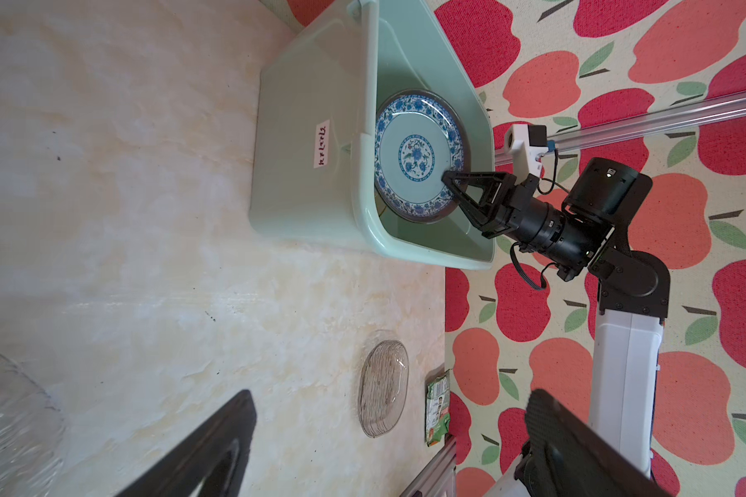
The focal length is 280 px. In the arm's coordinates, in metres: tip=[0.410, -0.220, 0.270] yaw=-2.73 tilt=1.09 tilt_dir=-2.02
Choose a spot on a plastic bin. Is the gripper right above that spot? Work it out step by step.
Plastic bin: pixel (374, 49)
Where the gripper would land: (140, 336)
Error right in the image ~ 0.066 m
Error up in the image ~ 0.203 m
Image right, in the arm's axes = (cos(yaw), sin(yaw)) = (cos(-2.73), sin(-2.73)) = (-0.916, -0.400)
Image up, in the arm's axes = (-sin(yaw), cos(yaw)) = (0.400, -0.916)
Move = error right * image right + error up * image up = 0.066 * (-0.916, -0.400) + 0.203 * (0.400, -0.916) = (0.021, -0.212) m
Target = tip + move = (0.410, -0.220) + (0.021, -0.212) = (0.431, -0.432) m
Distance to move = sqrt(0.021**2 + (-0.212)**2) = 0.213 m
Lined up (within 0.02 m)? 0.213 >= 0.02, so no
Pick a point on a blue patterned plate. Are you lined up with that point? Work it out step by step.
Blue patterned plate: pixel (421, 140)
Where the gripper would land: (140, 336)
Error right in the image ~ 0.214 m
Error up in the image ~ 0.210 m
Image right, in the arm's axes = (cos(yaw), sin(yaw)) = (cos(-2.73), sin(-2.73)) = (-0.916, -0.400)
Image up, in the arm's axes = (-sin(yaw), cos(yaw)) = (0.400, -0.916)
Move = error right * image right + error up * image up = 0.214 * (-0.916, -0.400) + 0.210 * (0.400, -0.916) = (-0.112, -0.278) m
Target = tip + move = (0.410, -0.220) + (-0.112, -0.278) = (0.298, -0.498) m
Distance to move = sqrt((-0.112)**2 + (-0.278)**2) = 0.300 m
Lined up (within 0.02 m)? 0.300 >= 0.02, so no
